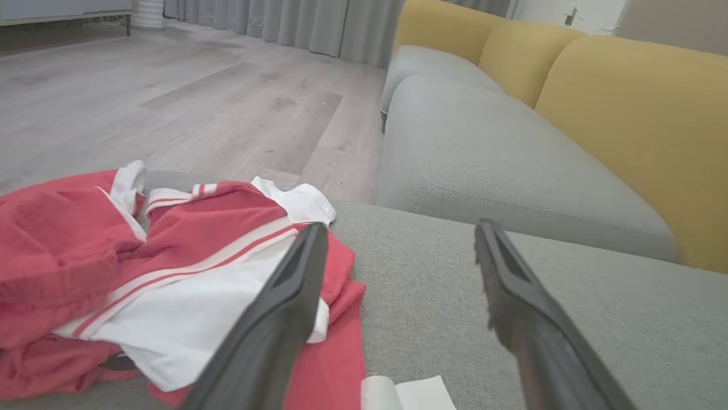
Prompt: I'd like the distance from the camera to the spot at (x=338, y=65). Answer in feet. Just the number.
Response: 10.9

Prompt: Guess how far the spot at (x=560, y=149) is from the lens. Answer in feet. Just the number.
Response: 3.1

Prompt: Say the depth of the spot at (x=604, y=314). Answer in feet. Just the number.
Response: 1.1

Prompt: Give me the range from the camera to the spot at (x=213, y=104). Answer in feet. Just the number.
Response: 5.9

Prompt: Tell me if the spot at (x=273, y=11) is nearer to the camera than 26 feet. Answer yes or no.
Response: yes

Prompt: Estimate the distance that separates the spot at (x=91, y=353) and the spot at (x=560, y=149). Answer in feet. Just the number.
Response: 3.3

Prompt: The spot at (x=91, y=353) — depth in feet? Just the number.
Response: 0.7

